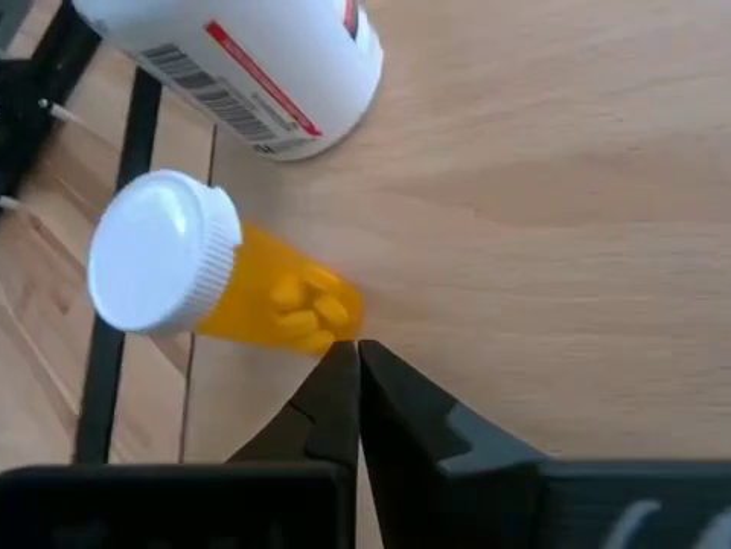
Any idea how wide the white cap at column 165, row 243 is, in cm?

roughly 2.4 centimetres

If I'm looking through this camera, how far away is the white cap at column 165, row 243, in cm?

roughly 8.2 centimetres

